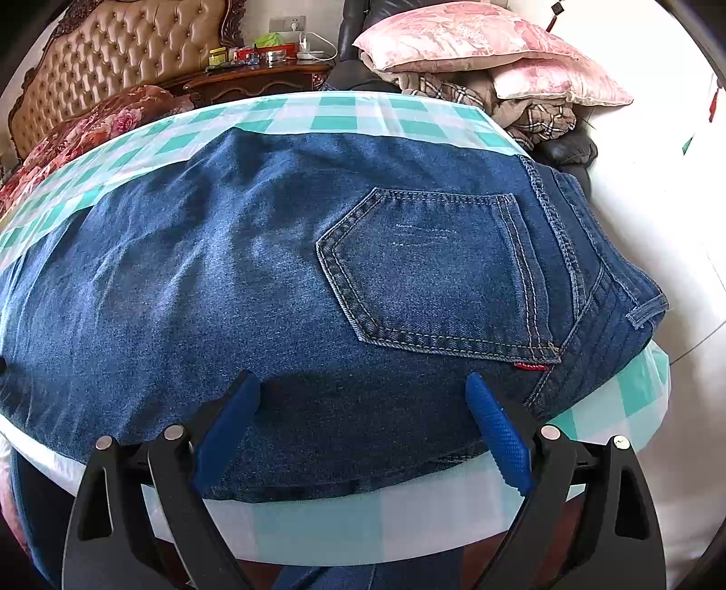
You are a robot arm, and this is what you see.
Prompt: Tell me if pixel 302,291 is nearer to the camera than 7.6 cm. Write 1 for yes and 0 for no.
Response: 0

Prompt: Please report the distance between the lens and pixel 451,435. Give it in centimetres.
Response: 10.3 cm

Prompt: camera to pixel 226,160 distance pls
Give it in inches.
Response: 7.9 in

